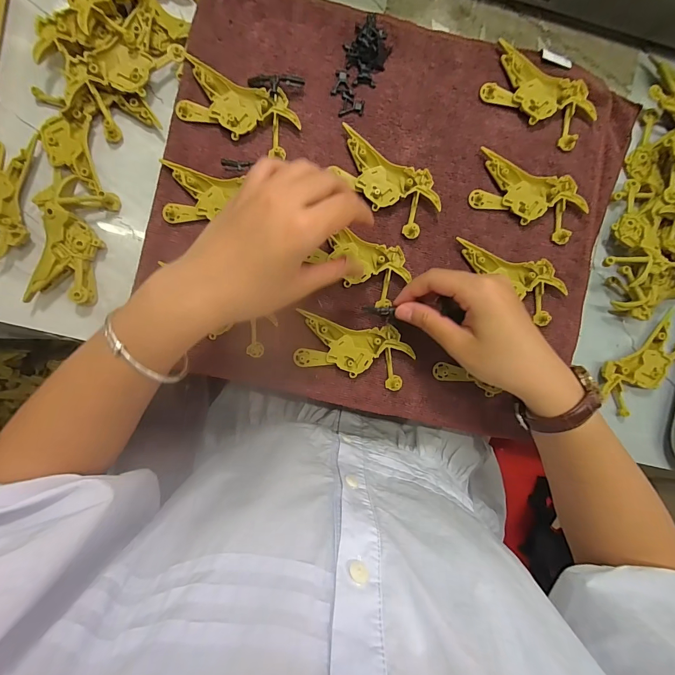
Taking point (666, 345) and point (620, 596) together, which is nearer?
point (620, 596)

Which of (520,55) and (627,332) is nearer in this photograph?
(520,55)

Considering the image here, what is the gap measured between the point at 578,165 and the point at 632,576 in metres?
0.327

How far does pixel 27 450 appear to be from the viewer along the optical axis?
219 millimetres

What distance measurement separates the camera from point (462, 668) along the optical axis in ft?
0.523

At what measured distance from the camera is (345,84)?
0.988 feet

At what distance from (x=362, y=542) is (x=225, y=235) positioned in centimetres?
19.7

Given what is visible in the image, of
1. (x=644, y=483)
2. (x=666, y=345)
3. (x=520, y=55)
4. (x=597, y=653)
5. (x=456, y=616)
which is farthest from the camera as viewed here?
(x=666, y=345)

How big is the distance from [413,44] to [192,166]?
0.720 feet

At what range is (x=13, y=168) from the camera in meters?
0.282

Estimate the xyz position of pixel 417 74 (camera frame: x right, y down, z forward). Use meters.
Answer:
(0.071, -0.232, 0.306)

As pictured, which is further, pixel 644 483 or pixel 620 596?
pixel 644 483

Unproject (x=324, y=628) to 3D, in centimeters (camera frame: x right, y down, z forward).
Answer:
(-0.6, 13.8, 16.6)

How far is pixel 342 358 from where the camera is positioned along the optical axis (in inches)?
11.85

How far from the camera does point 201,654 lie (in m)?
0.144

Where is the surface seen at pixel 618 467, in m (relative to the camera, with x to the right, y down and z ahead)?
(0.200, 0.092, 0.247)

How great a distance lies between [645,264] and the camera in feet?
0.976

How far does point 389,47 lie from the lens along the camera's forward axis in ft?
0.989

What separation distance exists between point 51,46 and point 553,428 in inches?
18.61

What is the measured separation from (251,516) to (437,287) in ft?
0.637

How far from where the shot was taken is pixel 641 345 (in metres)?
0.327

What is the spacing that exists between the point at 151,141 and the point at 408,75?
23.1 centimetres

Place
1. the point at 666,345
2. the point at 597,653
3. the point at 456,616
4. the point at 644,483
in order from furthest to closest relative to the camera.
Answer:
the point at 666,345 → the point at 644,483 → the point at 597,653 → the point at 456,616
